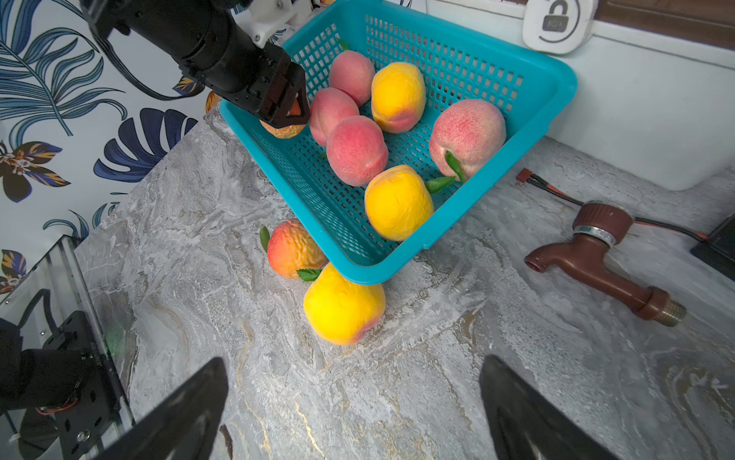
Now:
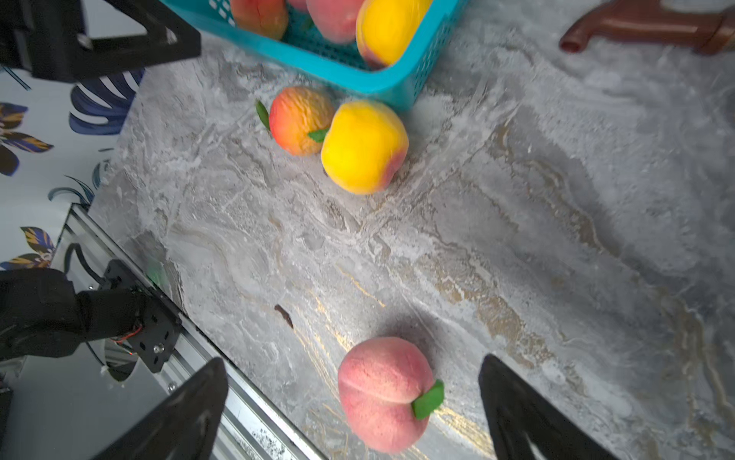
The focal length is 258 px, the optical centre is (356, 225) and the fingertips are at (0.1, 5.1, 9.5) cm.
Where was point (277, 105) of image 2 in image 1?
[278, 236]
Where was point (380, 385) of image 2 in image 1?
out of view
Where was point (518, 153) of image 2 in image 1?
[480, 346]
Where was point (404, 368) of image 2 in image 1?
out of view
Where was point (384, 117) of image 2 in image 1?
[366, 288]
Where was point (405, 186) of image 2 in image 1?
[376, 340]
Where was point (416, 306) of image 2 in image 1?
out of view
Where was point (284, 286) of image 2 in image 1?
[237, 405]
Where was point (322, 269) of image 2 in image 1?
[279, 400]
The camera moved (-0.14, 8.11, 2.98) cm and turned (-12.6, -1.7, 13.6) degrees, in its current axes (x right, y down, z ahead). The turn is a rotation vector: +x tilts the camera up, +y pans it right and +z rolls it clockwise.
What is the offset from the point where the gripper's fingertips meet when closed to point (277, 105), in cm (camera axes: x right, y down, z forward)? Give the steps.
Match in image 1: (278, 236)
Lens distortion: small, but non-square pixels can throw off triangulation
Depth ≈ 26.0 cm
Right of the camera ≈ -8.0 cm
Down from the camera ≈ -11.3 cm
Offset = (right, down, depth) - fingertips = (-8.0, -11.3, 26.0) - (0.1, 5.1, 9.5) = (-8.1, -16.4, 16.5) cm
Would closing now pinch that exact spot? no
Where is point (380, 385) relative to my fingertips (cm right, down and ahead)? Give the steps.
Match in image 1: out of view, so can't triangulate
Depth ≈ 18.2 cm
Right of the camera ≈ 1.7 cm
Down from the camera ≈ 10.6 cm
Offset = (right, down, depth) - fingertips = (1.7, 10.6, 18.2) - (0.1, 5.1, 9.5) = (1.6, 5.5, 8.7) cm
Would closing now pinch that exact spot? no
